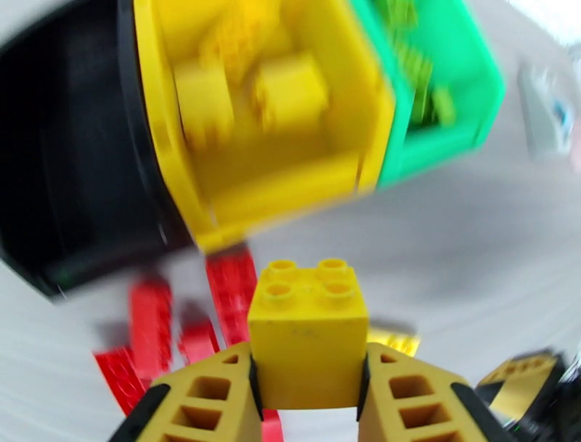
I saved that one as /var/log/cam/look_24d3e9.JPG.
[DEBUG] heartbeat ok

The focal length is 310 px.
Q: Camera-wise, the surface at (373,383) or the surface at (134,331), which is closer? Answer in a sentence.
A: For the surface at (373,383) versus the surface at (134,331), closer to the camera is the surface at (373,383).
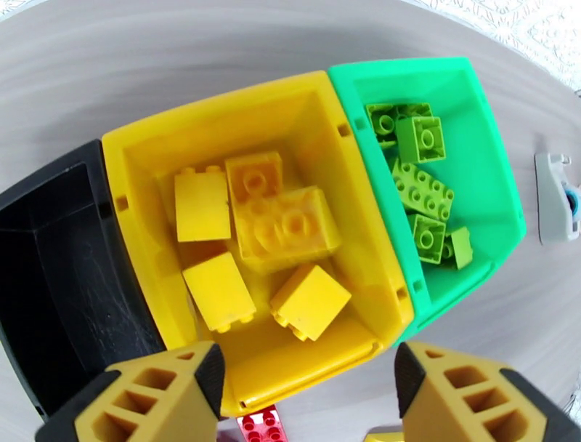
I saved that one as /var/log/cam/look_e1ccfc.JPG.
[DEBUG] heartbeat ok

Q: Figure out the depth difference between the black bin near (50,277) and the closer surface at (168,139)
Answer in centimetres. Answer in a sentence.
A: Relative to the surface at (168,139), the black bin near (50,277) is further back by 2.7 cm.
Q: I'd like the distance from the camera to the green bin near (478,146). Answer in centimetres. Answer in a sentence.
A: The camera is separated from the green bin near (478,146) by 19.2 cm.
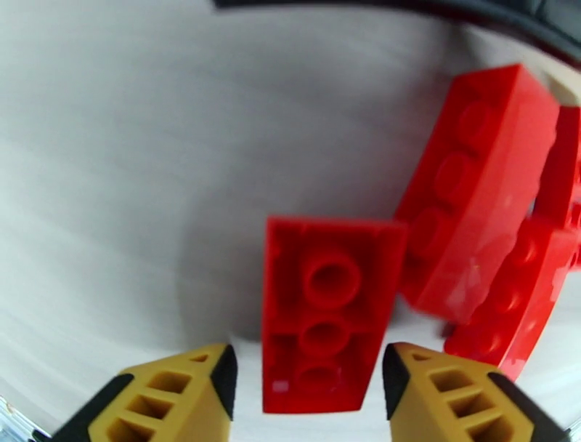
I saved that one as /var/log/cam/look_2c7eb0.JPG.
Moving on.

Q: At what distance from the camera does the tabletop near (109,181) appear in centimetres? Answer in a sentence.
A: The range from the camera to the tabletop near (109,181) is 7.8 cm.
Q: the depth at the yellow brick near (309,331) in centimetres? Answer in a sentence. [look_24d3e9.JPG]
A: Measured from the camera, the yellow brick near (309,331) is 7.4 cm away.
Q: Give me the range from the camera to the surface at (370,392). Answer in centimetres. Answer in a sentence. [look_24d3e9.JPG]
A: Looking through the camera, the surface at (370,392) is about 6.3 cm away.
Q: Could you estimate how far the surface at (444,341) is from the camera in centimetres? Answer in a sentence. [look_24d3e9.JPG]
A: In camera coordinates, the surface at (444,341) has a depth of 26.0 cm.
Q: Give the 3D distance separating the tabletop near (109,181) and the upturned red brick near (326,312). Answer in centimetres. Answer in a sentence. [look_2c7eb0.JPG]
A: A string stretched from the tabletop near (109,181) to the upturned red brick near (326,312) would measure 7.3 cm.
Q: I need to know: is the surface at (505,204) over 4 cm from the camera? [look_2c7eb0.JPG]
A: Yes.
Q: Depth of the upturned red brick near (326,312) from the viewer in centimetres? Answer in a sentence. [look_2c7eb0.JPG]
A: The z-distance from the camera to the upturned red brick near (326,312) is 7.4 cm.
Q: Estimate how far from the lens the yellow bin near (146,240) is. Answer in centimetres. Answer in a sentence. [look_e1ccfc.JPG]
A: The distance between the lens and the yellow bin near (146,240) is 12.1 cm.
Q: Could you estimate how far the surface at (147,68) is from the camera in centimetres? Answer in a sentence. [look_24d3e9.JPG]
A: The z-distance from the camera to the surface at (147,68) is 11.7 cm.
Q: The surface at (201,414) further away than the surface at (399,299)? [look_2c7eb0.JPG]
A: No.
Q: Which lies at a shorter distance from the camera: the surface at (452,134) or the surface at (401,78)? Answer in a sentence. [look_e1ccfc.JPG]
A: Of the two, the surface at (452,134) and the surface at (401,78), the one nearest the camera is the surface at (401,78).
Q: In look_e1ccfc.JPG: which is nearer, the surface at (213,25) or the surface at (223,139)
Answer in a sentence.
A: In the depth comparison of the surface at (213,25) and the surface at (223,139), the closer one is the surface at (223,139).
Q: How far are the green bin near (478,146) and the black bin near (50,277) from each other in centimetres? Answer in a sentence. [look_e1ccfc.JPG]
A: The black bin near (50,277) lies at a distance from the green bin near (478,146) of about 33.7 cm.
